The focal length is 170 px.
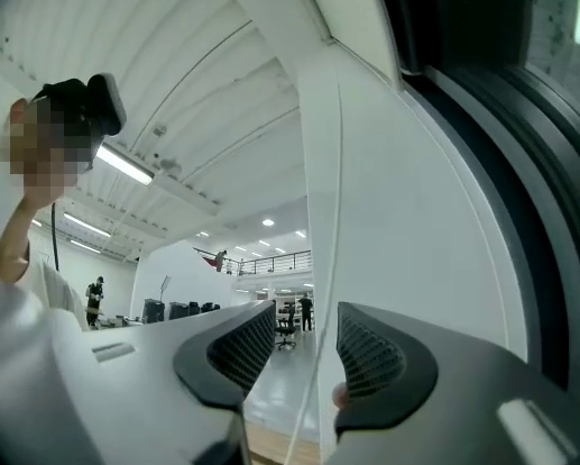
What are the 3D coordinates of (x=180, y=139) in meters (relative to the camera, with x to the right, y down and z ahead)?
(-1.063, -0.858, 1.341)

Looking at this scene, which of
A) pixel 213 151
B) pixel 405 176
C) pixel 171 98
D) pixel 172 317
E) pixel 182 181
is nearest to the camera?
pixel 405 176

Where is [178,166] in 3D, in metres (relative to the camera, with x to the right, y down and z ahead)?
(-0.945, -0.537, 1.243)

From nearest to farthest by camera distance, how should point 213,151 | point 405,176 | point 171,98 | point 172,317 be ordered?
point 405,176, point 171,98, point 213,151, point 172,317

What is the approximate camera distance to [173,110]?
1062mm

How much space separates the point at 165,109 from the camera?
103.7 centimetres

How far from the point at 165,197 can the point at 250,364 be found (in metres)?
2.774

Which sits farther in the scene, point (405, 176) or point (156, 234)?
point (156, 234)

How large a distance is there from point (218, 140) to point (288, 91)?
0.784 meters

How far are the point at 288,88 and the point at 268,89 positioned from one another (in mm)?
147

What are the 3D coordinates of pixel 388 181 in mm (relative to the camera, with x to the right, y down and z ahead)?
(136, -70, 204)

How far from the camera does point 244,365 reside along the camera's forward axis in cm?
7.0

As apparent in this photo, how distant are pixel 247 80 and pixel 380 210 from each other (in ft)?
4.348

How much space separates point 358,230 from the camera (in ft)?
0.687

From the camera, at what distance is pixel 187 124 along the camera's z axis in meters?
1.203

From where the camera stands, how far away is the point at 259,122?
125.3cm

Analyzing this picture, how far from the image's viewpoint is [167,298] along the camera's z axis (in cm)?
378.5

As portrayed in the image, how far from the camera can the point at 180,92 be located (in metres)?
0.934

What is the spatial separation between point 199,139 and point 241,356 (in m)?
1.795

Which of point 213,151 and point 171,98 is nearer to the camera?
point 171,98

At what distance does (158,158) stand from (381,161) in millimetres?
2148

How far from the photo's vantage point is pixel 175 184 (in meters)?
1.842

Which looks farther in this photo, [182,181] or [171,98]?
[182,181]
